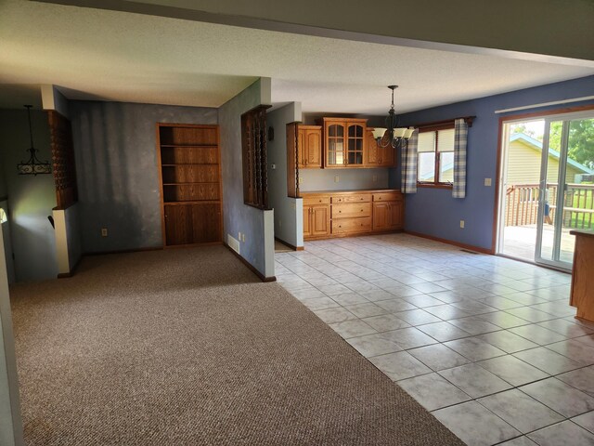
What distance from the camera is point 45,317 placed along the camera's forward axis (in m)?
3.56

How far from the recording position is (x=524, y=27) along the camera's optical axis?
2.57 metres

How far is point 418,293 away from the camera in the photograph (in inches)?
165

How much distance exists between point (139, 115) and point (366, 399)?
559 centimetres

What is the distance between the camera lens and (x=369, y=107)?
6859 mm

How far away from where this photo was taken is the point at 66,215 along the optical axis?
4.91m

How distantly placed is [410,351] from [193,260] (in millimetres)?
3727

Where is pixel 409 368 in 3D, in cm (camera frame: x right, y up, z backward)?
(79, -101, -264)

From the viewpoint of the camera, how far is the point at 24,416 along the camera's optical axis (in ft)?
6.98

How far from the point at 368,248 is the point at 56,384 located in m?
4.99

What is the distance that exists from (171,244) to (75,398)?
445cm

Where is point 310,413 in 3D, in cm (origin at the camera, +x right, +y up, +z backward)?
(8, -108, -216)

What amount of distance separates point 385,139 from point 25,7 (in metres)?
4.95

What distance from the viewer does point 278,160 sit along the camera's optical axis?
7043mm

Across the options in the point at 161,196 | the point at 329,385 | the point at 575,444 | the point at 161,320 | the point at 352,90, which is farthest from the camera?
the point at 161,196

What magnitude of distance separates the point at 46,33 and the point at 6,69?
4.82 ft

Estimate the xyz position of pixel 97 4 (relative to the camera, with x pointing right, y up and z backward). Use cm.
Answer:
(-92, 101, -174)

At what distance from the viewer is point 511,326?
3.31 m

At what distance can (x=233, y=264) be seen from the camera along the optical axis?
5.45 metres

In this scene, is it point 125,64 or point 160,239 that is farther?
point 160,239

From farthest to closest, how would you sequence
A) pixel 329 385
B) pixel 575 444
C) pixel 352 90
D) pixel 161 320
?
pixel 352 90
pixel 161 320
pixel 329 385
pixel 575 444

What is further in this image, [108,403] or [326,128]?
[326,128]

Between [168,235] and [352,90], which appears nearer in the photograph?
[352,90]
